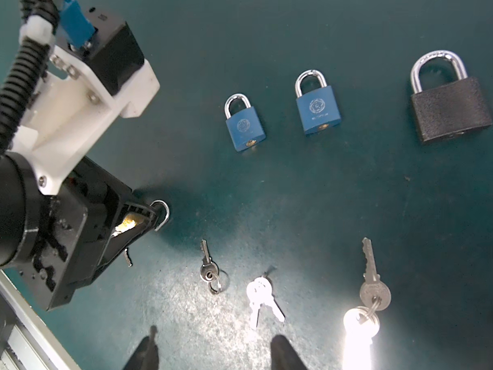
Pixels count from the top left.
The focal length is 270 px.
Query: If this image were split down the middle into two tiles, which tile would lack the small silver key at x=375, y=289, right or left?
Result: Left.
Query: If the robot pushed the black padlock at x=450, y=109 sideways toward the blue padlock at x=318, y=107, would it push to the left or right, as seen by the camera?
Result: Left.
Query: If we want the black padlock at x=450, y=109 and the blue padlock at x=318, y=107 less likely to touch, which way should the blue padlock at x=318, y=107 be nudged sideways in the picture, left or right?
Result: Left.
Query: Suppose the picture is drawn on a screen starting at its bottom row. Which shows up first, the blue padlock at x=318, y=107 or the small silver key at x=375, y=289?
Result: The small silver key.
